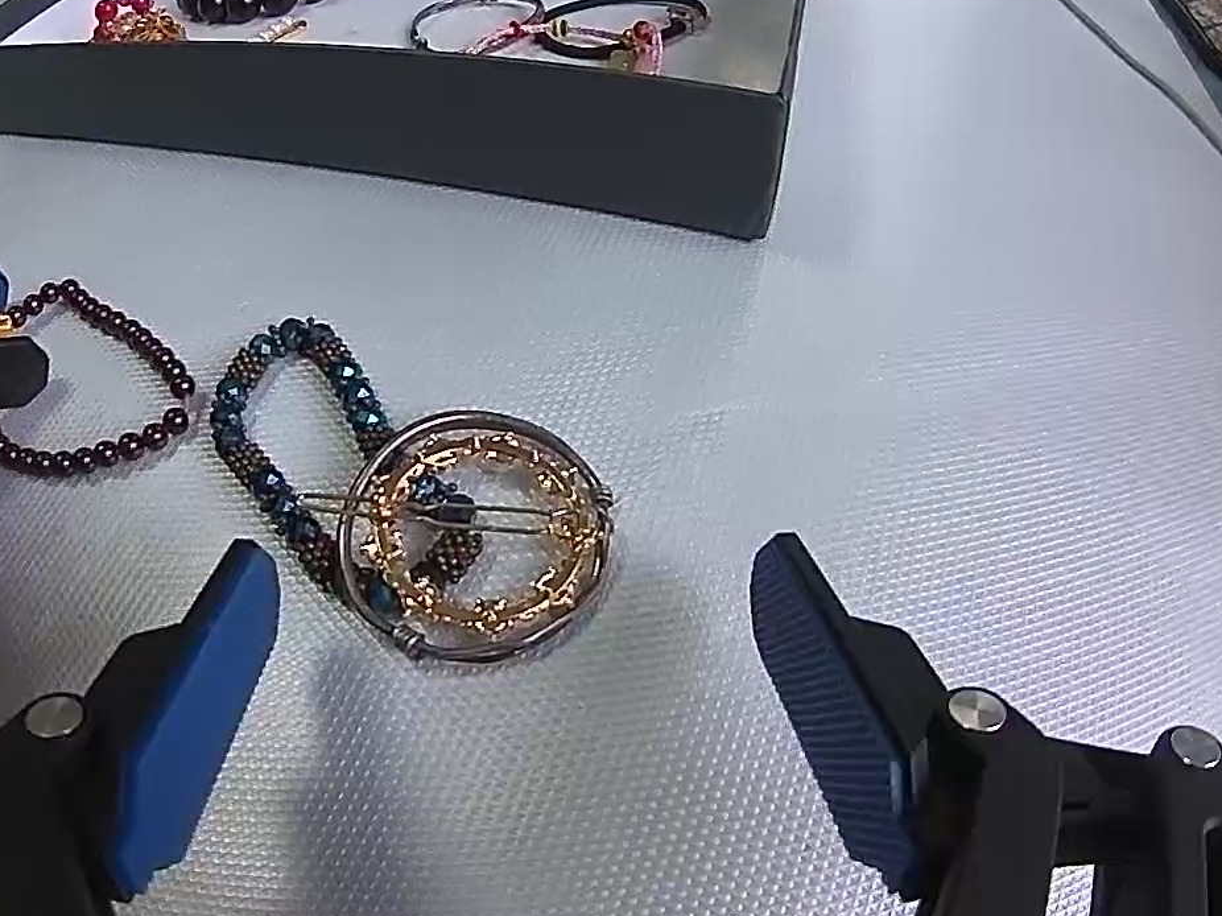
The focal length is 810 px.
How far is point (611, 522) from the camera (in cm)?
14.3
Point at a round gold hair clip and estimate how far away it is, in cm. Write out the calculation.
Position in the image: (396, 494)
Edge pixels: (338, 521), (610, 551)
Span in the image = √((610 - 338)² + (551 - 521)²) = 274 px
Real span ≈ 4.7 cm
Depth = focal length × real span / span in the image = 810 × 4.7 / 274 = 13.9 cm
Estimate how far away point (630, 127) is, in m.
0.178
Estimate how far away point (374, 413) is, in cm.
15.9
